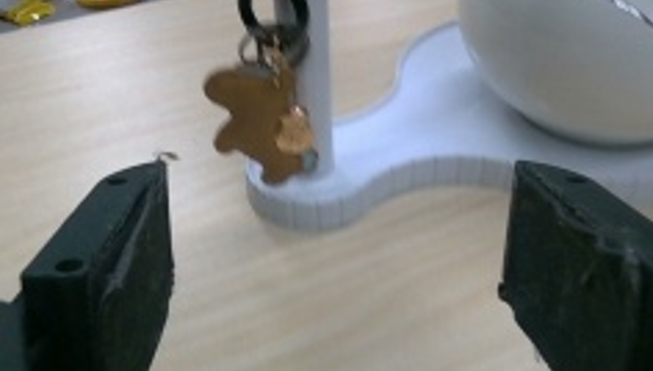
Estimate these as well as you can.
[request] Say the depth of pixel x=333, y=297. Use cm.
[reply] 22.4 centimetres.
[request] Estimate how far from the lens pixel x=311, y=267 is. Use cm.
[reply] 23.6 centimetres.
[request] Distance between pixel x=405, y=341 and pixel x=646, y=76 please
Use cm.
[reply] 12.7 centimetres.
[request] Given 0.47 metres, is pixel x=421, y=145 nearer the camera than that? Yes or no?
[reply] Yes.
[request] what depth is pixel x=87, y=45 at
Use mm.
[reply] 394 millimetres.
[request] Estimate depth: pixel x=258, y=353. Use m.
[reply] 0.204 metres.
